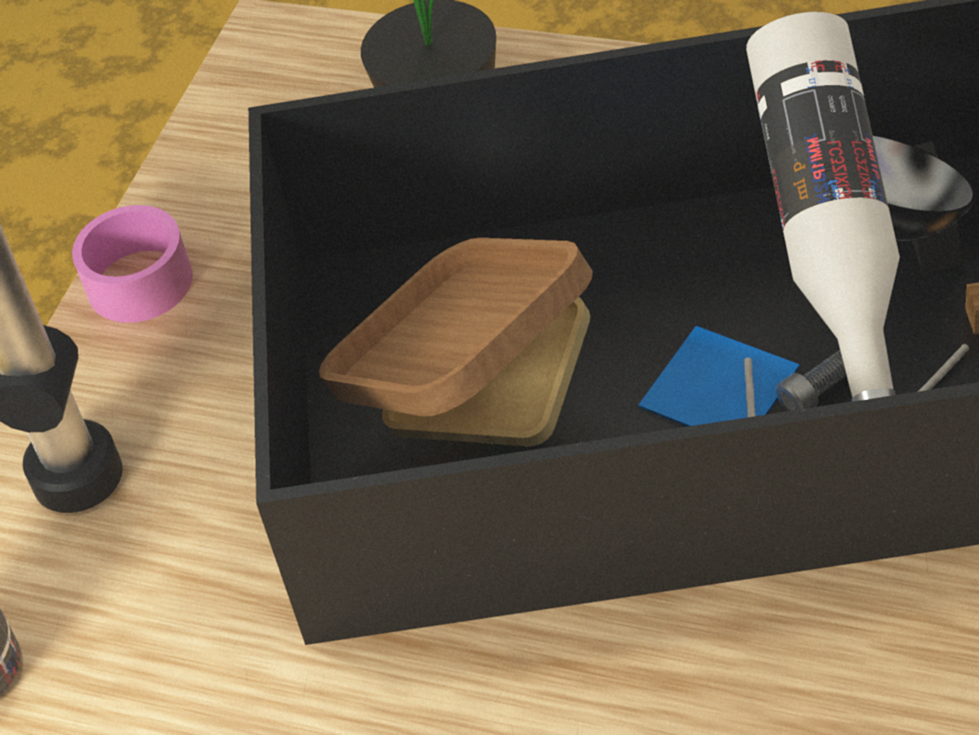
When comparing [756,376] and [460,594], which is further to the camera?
[756,376]

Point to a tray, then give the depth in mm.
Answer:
(455,324), 1550 mm

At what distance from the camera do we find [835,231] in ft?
4.783

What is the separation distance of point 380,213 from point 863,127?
17.28 inches

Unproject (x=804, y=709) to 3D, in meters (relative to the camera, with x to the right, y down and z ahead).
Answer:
(0.216, 0.234, 1.435)

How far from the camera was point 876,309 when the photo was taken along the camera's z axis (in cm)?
145.8

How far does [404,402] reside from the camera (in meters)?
1.463

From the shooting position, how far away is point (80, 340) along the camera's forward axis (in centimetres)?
175.5

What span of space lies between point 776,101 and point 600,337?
266 mm

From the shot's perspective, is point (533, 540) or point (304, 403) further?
point (304, 403)

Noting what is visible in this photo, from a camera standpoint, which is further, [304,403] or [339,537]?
[304,403]

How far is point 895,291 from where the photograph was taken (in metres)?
1.670

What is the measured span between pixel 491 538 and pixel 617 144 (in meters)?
0.414

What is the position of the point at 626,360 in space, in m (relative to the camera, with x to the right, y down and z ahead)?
(0.108, -0.005, 1.659)

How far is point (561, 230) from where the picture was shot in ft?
5.785

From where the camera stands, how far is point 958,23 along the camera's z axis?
1.651 metres

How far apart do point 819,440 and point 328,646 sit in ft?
1.277

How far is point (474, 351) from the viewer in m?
1.441
